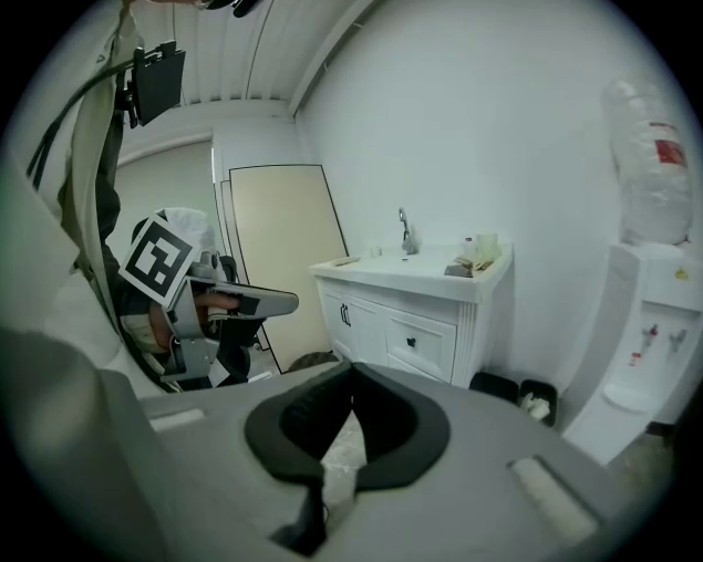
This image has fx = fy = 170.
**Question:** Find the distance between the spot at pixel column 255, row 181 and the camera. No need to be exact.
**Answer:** 1189 mm or so.

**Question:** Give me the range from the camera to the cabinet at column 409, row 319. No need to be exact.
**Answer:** Close to 523 mm.

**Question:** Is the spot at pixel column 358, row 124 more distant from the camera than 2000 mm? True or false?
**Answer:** false

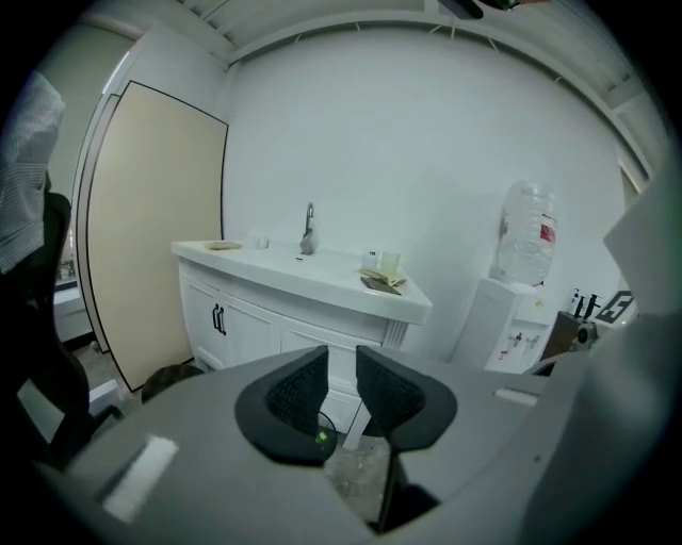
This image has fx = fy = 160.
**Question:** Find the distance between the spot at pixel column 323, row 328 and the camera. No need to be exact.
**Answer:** 411 mm or so.

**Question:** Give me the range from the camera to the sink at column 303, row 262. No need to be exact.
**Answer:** Close to 699 mm.

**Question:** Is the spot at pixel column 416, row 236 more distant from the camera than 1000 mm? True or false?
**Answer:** false

